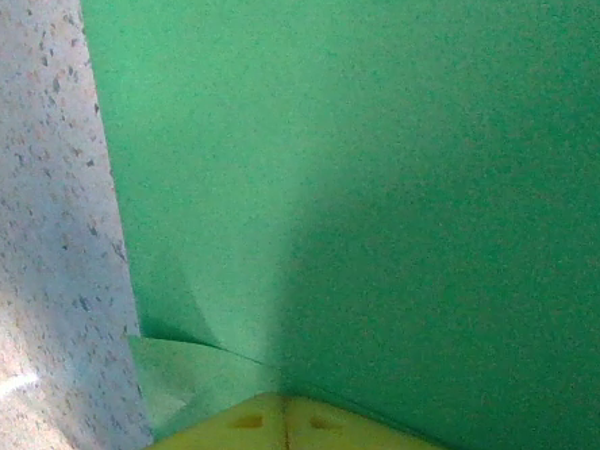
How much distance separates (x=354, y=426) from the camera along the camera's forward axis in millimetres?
77

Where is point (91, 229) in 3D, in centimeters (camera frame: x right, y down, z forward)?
(-5.1, 0.1, 12.8)

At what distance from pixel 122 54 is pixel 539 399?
0.09 meters

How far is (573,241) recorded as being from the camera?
0.179 feet

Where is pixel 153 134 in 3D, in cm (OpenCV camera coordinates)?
(-2.8, -1.7, 10.0)

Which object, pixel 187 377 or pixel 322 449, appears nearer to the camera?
pixel 322 449

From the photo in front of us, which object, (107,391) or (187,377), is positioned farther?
(107,391)

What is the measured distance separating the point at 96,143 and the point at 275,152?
55mm

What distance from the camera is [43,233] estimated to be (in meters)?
0.15

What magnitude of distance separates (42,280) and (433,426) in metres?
0.13

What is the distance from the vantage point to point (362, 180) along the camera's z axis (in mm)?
70

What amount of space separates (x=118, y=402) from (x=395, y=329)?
10.1 centimetres

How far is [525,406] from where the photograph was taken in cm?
6.3

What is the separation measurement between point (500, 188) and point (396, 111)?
0.050ft

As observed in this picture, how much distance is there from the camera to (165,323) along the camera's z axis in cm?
11.4

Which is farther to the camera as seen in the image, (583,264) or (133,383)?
(133,383)

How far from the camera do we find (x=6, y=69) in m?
0.14

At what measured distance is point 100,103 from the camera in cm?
11.0

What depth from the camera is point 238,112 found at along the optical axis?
3.27 inches

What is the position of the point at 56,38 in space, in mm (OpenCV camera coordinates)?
(-55, -42, 116)

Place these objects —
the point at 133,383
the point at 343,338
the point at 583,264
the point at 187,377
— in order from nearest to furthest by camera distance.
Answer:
the point at 583,264, the point at 343,338, the point at 187,377, the point at 133,383

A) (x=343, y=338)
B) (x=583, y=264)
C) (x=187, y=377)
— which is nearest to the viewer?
(x=583, y=264)

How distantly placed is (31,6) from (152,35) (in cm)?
4.9
